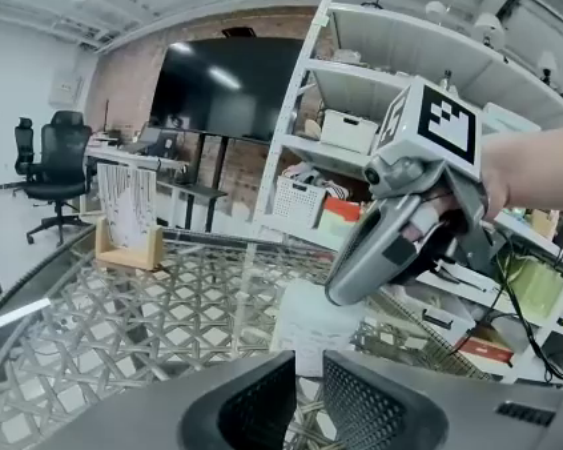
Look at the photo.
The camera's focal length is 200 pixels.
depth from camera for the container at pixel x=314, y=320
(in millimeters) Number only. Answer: 150
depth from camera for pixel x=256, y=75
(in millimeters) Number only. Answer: 1178
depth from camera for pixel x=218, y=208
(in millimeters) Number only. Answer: 1975
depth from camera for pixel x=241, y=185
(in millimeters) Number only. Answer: 1858
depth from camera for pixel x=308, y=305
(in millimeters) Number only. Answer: 153
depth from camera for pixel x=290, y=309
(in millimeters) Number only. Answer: 158
